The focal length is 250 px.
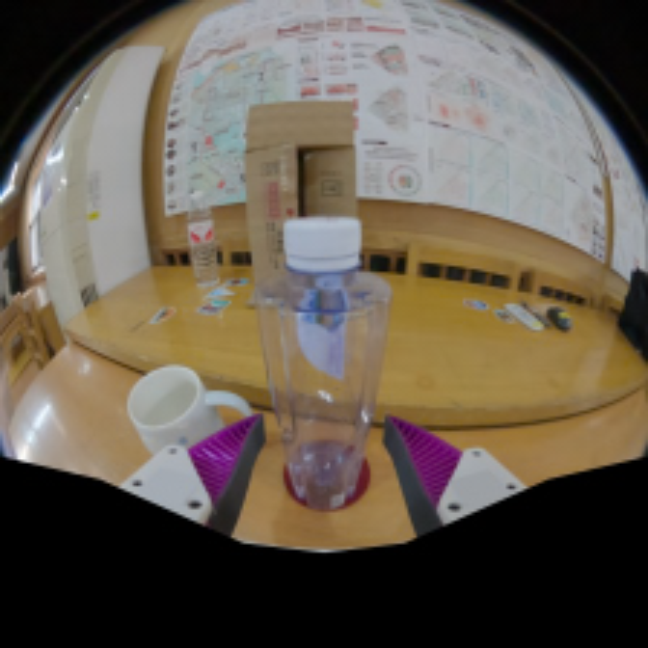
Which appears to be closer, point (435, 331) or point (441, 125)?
point (435, 331)

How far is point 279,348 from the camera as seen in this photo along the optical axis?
0.340ft

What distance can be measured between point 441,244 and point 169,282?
2.476 ft

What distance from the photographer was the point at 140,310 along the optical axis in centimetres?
45.3

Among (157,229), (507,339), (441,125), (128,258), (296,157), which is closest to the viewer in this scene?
(507,339)

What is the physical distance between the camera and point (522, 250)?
554mm

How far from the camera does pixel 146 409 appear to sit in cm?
19.3

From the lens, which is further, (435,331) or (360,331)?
(435,331)

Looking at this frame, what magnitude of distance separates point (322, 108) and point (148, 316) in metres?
0.544

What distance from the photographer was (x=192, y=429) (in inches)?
6.90

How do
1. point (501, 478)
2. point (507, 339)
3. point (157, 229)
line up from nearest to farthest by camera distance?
point (501, 478)
point (507, 339)
point (157, 229)

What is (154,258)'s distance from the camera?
80.5 cm

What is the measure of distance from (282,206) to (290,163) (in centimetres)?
8.9

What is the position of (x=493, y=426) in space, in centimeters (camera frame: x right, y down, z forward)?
(22.1, 13.6, 25.5)

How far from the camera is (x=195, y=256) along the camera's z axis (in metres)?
0.513

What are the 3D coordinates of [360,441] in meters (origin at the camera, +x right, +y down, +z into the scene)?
(0.021, 0.070, 0.138)

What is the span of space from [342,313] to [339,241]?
0.092ft

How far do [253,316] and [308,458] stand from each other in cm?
32.4

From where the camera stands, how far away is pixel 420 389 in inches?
10.66

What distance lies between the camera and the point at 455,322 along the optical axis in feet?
1.334

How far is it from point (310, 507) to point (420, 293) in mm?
461

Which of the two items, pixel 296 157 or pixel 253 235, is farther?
pixel 253 235

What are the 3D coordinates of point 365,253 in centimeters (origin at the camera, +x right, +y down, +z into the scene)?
(11.6, -19.5, 68.1)
